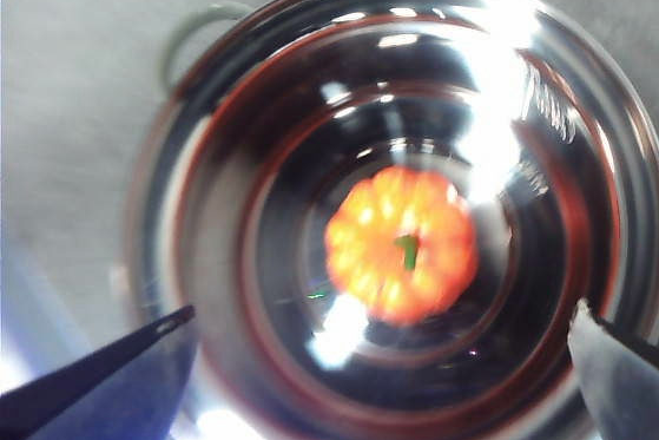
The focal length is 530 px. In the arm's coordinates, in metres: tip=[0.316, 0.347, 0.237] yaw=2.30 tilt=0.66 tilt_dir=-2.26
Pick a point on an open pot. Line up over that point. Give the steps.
Open pot: at (401, 232)
Spot straight below the gripper: (419, 347)
Error right in the image: about -0.005 m
Error up in the image: about 0.050 m
Image right, in the arm's axes = (cos(yaw), sin(yaw)) = (cos(2.30), sin(2.30)) = (-0.666, 0.746)
Image up, in the arm's axes = (-sin(yaw), cos(yaw)) = (-0.746, -0.666)
Move = error right * image right + error up * image up = -0.005 * (-0.666, 0.746) + 0.050 * (-0.746, -0.666) = (-0.034, -0.037) m
Target = tip + move = (0.316, 0.347) + (-0.034, -0.037) = (0.282, 0.310) m
Distance to move = sqrt((-0.034)^2 + (-0.037)^2) = 0.050 m
Already lined up (within 0.02 m)? 0.050 >= 0.02, so no
